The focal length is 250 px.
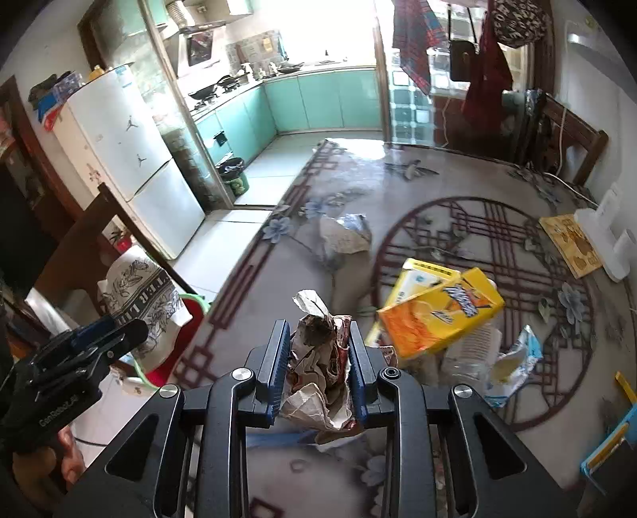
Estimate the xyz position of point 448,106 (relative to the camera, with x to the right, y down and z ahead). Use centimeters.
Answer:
(58.1, -66.9, 78.7)

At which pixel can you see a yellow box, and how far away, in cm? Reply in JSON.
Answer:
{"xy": [438, 314], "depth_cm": 20.9}

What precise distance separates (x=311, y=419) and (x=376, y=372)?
1.46 inches

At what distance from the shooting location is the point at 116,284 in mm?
135

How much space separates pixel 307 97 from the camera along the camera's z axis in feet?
7.337

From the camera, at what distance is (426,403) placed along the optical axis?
2.55 inches

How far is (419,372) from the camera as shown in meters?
0.223

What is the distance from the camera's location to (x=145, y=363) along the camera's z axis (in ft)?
0.473

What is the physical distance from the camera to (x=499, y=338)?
0.204m

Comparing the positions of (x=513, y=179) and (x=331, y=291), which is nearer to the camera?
(x=331, y=291)

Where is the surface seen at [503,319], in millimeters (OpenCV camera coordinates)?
(267, 83, 262)

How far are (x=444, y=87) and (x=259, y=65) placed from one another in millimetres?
2713

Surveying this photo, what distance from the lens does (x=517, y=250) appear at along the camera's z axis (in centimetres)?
32.1

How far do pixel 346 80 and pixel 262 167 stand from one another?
1253mm

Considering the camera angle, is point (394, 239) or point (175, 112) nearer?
point (394, 239)

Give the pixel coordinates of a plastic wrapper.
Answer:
(513, 363)

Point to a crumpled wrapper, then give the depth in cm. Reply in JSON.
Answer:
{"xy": [318, 358], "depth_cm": 10.4}

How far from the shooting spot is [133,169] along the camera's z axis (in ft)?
3.808

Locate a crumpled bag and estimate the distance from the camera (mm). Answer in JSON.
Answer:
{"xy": [344, 236], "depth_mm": 358}

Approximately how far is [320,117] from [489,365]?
281.3 centimetres
